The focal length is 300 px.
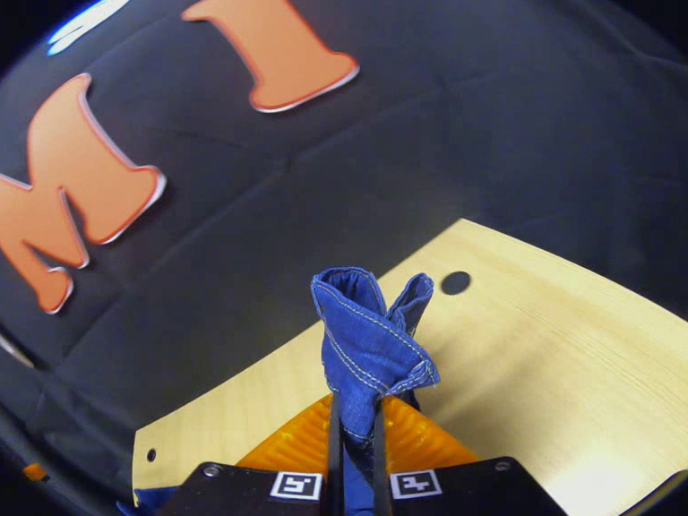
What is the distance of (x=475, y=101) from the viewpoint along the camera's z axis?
47.0cm

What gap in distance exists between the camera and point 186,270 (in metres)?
0.455

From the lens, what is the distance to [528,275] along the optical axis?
1.203ft

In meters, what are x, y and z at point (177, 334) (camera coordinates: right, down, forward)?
(-0.335, 0.164, 0.506)

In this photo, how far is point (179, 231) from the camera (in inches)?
16.52

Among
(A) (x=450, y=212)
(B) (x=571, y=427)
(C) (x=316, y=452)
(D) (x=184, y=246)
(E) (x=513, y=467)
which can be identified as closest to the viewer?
(E) (x=513, y=467)

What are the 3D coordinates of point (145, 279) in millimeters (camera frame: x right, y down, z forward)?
(-348, 30, 433)

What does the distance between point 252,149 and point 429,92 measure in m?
0.322

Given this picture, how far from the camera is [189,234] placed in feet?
1.406

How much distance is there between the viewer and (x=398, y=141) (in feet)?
1.542

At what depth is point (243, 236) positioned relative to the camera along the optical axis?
0.465 metres

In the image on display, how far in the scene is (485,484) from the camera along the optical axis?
4.9 cm

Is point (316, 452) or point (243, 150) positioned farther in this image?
point (243, 150)

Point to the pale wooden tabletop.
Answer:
(581, 391)

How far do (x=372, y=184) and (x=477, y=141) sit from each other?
0.259 meters

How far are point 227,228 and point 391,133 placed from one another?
32.3 cm

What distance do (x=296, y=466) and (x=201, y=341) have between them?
1.808ft
